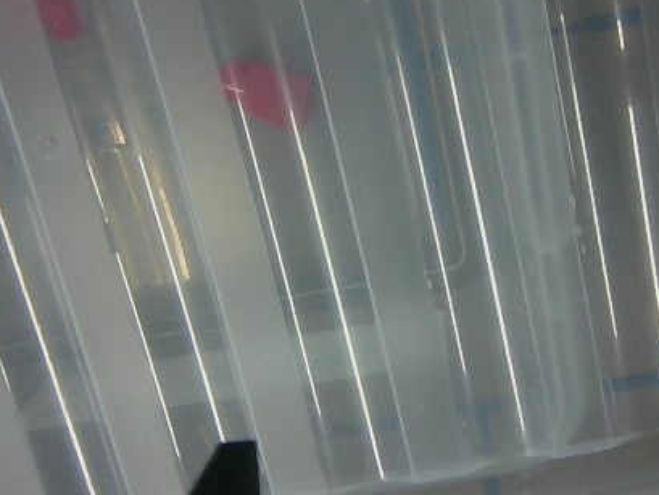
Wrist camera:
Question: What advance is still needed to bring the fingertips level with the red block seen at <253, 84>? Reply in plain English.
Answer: In the gripper's forward direction, the gap from the tips to the red block seen at <253, 84> measures 137 millimetres.

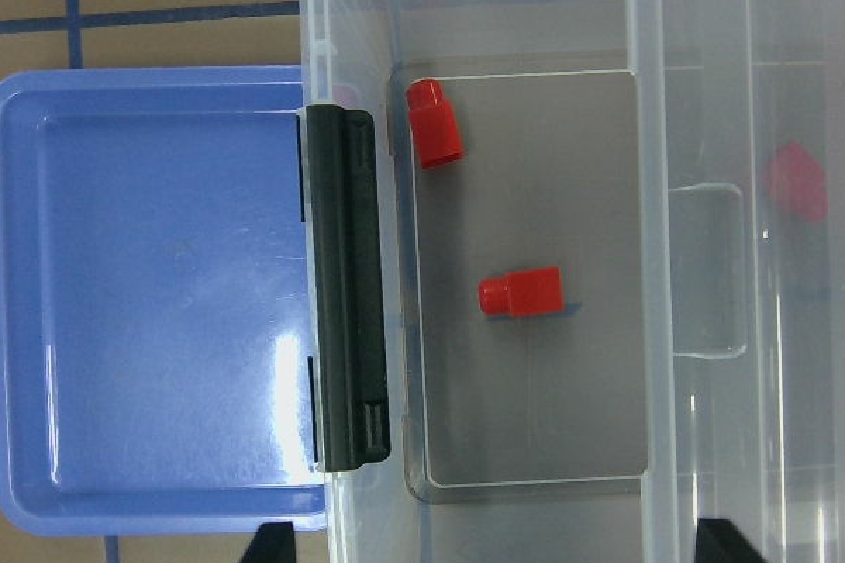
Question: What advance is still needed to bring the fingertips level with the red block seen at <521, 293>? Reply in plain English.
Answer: In the gripper's forward direction, the gap from the tips to the red block seen at <521, 293> measures 300 millimetres.

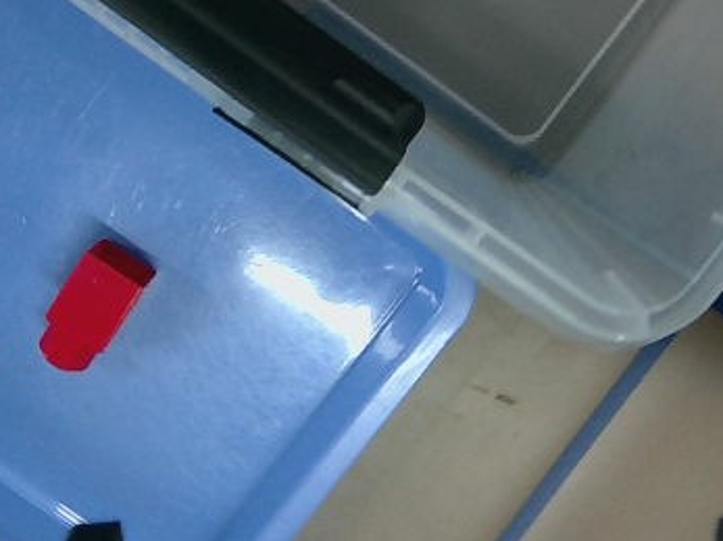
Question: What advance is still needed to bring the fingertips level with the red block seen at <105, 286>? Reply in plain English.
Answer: In the gripper's forward direction, the gap from the tips to the red block seen at <105, 286> measures 280 millimetres.

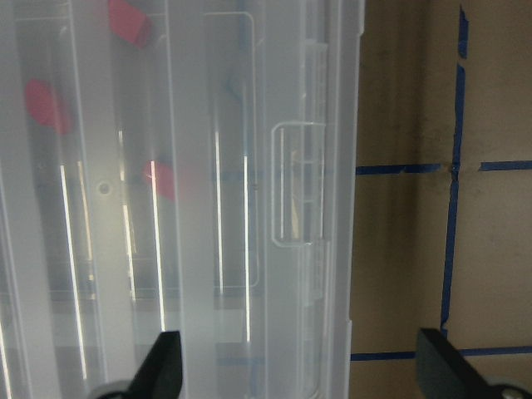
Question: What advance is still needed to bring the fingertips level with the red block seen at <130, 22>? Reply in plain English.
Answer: In the gripper's forward direction, the gap from the tips to the red block seen at <130, 22> measures 132 millimetres.

